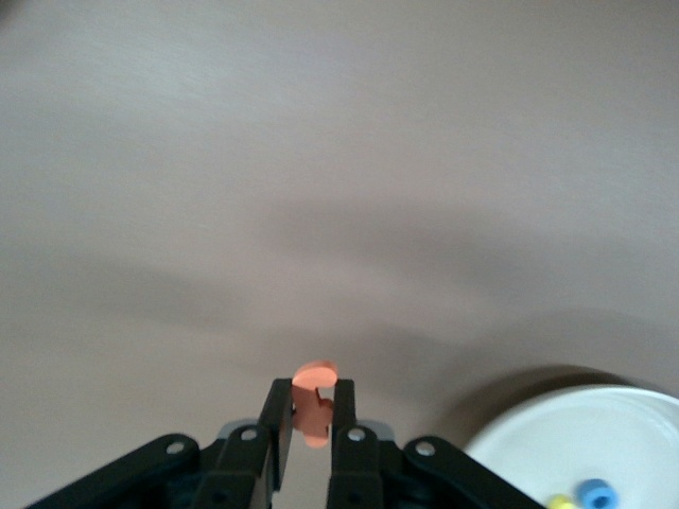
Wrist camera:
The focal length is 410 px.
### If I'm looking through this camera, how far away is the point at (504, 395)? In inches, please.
10.6 in

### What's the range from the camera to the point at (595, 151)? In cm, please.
23.3 cm

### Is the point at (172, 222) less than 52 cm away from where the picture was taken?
Yep

